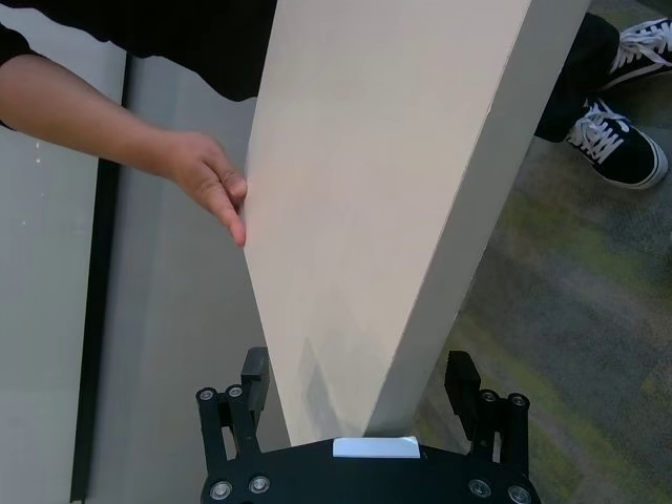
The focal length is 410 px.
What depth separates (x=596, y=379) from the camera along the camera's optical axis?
0.84 metres

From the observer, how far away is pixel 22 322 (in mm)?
1225

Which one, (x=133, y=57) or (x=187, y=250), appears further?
(x=187, y=250)

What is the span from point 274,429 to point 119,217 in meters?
1.05

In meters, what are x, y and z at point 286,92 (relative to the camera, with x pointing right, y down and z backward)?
(-0.034, -0.124, -0.311)

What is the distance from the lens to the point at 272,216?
0.969 feet

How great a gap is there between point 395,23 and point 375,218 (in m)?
0.07

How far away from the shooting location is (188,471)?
1657mm

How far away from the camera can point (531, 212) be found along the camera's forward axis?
103.8 centimetres

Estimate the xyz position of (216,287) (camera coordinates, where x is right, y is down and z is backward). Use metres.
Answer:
(-0.386, 0.104, -1.392)

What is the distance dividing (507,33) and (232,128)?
121.4 centimetres

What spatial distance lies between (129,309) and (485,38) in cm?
141.4

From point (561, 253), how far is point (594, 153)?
0.23 m

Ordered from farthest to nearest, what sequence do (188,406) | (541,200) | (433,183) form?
(188,406), (541,200), (433,183)

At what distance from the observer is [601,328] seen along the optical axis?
2.765ft

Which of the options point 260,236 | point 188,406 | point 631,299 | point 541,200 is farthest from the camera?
point 188,406

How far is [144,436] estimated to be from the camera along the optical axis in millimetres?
1520

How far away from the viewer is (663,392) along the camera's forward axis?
2.403ft

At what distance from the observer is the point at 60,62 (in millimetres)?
1015

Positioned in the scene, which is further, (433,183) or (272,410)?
(272,410)

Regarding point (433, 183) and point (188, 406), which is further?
point (188, 406)

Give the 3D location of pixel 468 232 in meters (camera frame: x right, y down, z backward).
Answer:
(0.037, -0.006, -0.111)

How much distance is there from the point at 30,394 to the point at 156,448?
0.49 meters
